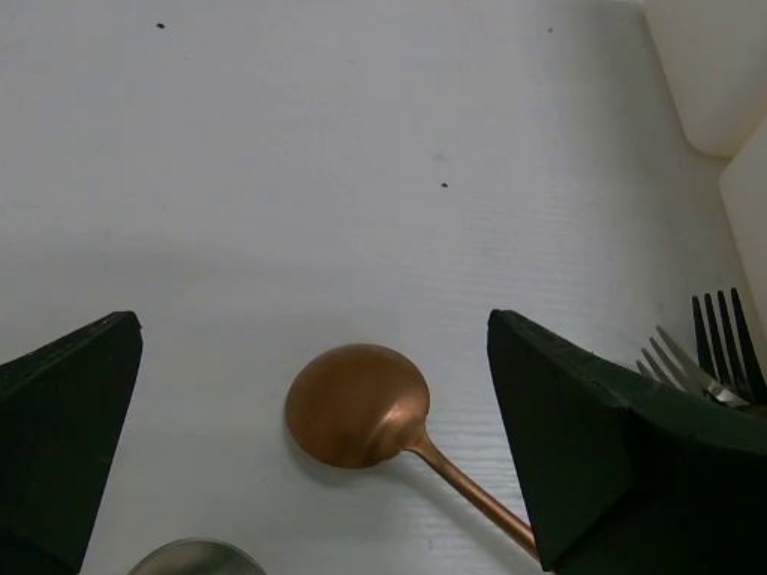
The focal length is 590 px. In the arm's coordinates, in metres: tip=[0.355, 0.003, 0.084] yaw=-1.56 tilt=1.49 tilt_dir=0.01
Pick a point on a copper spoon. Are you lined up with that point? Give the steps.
Copper spoon: at (360, 400)
Spot straight below the gripper: (306, 410)
Error right in the image ≈ 0.018 m
Error up in the image ≈ 0.002 m
Image right, in the arm's axes = (cos(yaw), sin(yaw)) = (cos(-1.56), sin(-1.56)) = (0.011, -1.000)
Image up, in the arm's axes = (-sin(yaw), cos(yaw)) = (1.000, 0.011)
Move = error right × image right + error up × image up = 0.018 × (0.011, -1.000) + 0.002 × (1.000, 0.011) = (0.002, -0.018) m
Goal = tip + move = (0.355, 0.003) + (0.002, -0.018) = (0.357, -0.015) m
Distance to move = √(0.002² + (-0.018)²) = 0.018 m
Lined up (within 0.02 m)? 0.018 < 0.02, so yes
